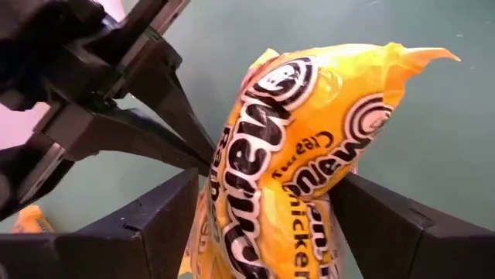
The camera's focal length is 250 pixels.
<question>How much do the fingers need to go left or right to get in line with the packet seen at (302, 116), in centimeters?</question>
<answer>Right 0.8 centimeters</answer>
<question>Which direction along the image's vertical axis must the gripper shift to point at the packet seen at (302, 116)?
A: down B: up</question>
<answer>B</answer>
